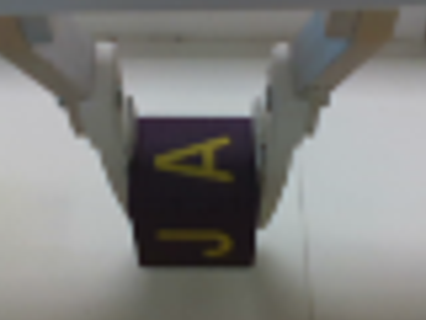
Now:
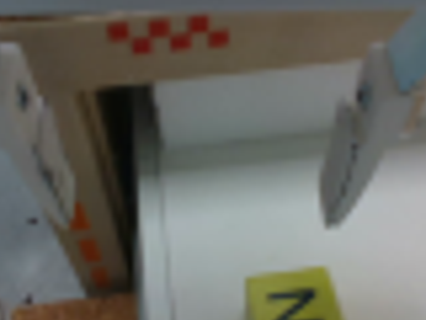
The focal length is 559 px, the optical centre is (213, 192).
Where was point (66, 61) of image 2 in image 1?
out of view
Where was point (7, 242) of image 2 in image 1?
out of view
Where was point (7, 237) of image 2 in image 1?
out of view
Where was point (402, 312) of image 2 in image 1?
[54, 201]
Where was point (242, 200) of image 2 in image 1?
out of view
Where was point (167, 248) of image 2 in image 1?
out of view
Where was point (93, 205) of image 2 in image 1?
out of view
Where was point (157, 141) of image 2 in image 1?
out of view
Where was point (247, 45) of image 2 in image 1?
out of view
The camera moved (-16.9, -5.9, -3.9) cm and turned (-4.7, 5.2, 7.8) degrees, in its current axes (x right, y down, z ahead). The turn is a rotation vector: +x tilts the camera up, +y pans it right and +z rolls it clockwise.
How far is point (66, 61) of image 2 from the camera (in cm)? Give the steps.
Same point in image 1: out of view, so can't triangulate
Estimated depth ≈ 22.8 cm
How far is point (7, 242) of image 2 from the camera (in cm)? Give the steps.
Same point in image 1: out of view, so can't triangulate
Estimated depth ≈ 71.3 cm
